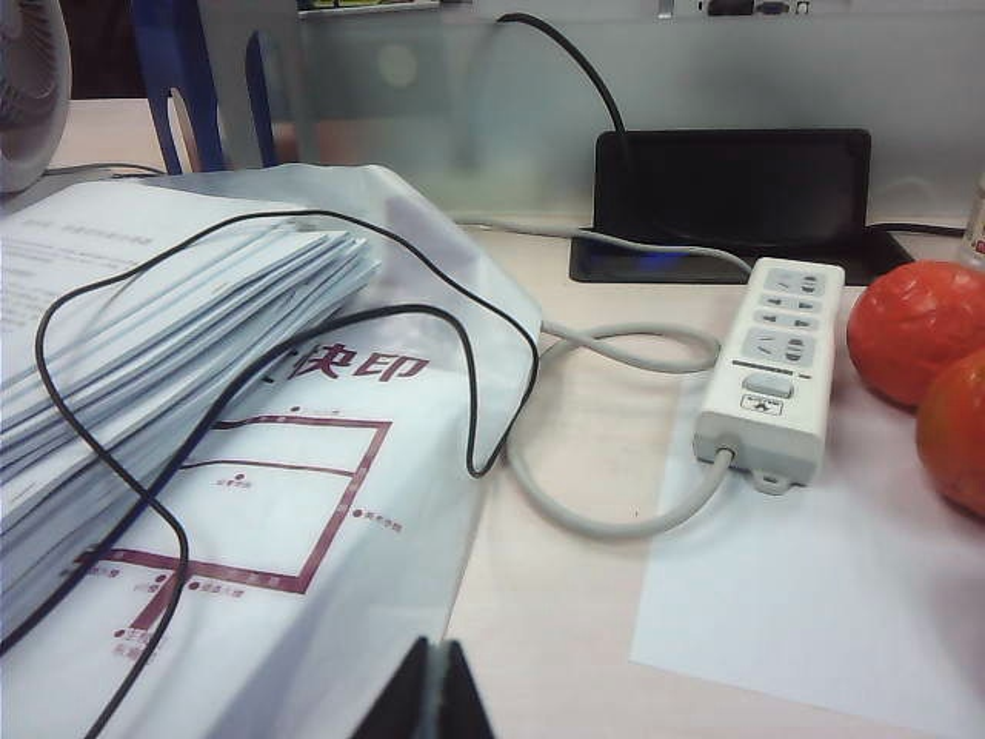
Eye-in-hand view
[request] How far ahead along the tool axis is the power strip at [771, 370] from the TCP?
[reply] 246 mm more.
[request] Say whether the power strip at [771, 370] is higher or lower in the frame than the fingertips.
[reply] In the frame, the power strip at [771, 370] appears higher than the fingertips.
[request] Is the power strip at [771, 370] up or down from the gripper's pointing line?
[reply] It's down.
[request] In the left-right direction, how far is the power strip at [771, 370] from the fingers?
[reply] About 141 mm right.
